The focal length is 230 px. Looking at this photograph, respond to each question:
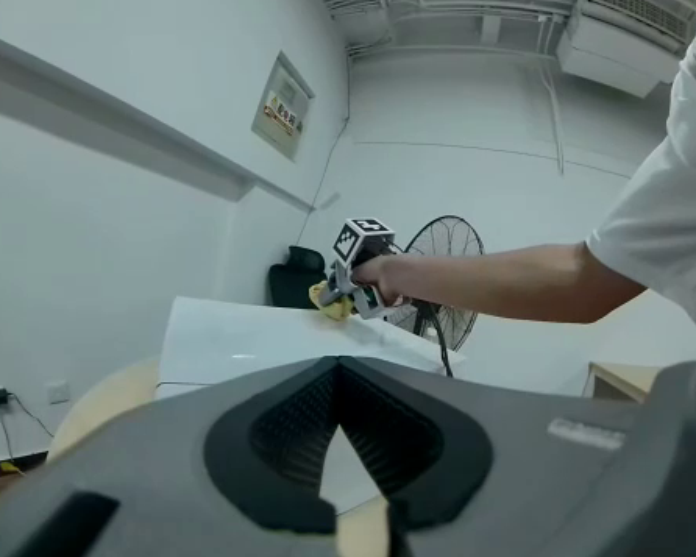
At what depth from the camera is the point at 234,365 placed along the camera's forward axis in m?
0.228

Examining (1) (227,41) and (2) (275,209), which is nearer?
(1) (227,41)

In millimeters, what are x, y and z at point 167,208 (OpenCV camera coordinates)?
(-809, -295, 860)

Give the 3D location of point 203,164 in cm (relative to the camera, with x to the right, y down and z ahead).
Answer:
(-71.5, -54.9, 95.8)

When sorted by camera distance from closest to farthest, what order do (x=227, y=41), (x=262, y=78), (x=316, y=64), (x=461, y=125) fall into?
(x=227, y=41), (x=262, y=78), (x=316, y=64), (x=461, y=125)

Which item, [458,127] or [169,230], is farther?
[458,127]

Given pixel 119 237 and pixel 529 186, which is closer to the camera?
pixel 119 237

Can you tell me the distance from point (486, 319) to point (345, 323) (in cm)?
134.4

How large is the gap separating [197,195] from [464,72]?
229.1 centimetres

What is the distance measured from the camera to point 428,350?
1.414ft

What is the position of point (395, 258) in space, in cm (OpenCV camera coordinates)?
(7.5, -3.1, 36.7)

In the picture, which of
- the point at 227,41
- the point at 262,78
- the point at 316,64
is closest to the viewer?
the point at 227,41

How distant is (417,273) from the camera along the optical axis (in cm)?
33.7

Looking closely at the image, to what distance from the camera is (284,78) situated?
1122 millimetres

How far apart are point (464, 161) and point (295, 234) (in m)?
1.386

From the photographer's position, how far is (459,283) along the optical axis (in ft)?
0.970

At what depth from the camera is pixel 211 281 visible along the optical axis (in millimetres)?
1209

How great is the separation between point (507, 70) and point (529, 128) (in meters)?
0.617

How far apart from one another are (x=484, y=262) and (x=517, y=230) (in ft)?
5.168

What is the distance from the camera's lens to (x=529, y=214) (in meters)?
1.417

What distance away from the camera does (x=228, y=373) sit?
21.0 centimetres

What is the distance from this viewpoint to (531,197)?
140.9 centimetres

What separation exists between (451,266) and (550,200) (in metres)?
1.769
